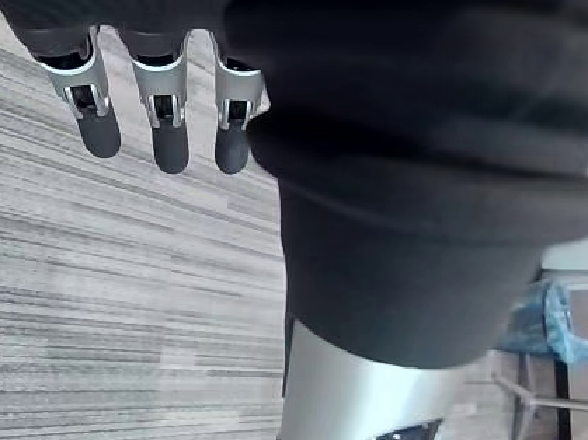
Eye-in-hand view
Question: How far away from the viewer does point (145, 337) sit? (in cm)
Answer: 65.8 centimetres

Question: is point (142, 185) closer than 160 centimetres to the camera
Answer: yes

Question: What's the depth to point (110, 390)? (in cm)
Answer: 60.8 centimetres

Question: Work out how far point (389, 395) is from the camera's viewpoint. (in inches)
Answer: 3.0 inches

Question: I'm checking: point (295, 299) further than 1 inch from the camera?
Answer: yes

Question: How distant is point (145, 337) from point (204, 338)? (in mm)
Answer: 117 millimetres

